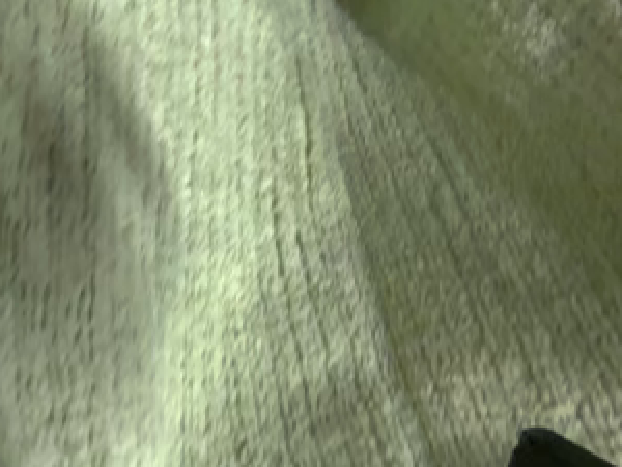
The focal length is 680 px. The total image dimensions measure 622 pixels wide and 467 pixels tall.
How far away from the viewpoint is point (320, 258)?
170mm

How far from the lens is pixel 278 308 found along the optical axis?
0.164m

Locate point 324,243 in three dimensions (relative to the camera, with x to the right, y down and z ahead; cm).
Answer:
(0.3, 0.3, 17.1)

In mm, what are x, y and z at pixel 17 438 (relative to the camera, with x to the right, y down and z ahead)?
(-49, 34, 106)

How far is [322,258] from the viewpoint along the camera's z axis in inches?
6.70

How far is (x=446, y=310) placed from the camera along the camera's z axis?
0.552 feet

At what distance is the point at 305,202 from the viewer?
0.566 ft

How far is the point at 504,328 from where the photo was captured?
0.166 m

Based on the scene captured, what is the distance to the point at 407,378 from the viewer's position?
0.165 metres

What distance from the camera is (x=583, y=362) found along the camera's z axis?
0.533ft

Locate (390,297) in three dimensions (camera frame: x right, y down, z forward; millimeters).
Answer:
(18, 16, 170)

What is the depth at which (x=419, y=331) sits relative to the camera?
168 millimetres
